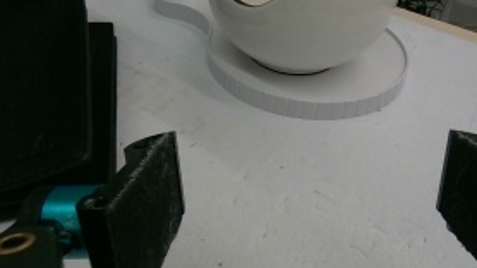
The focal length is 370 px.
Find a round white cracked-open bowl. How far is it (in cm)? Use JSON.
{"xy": [301, 16], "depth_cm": 21.8}
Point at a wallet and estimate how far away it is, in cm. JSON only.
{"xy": [23, 136], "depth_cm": 20.3}
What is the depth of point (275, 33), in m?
0.23
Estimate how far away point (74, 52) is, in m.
0.23
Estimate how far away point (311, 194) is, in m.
0.22
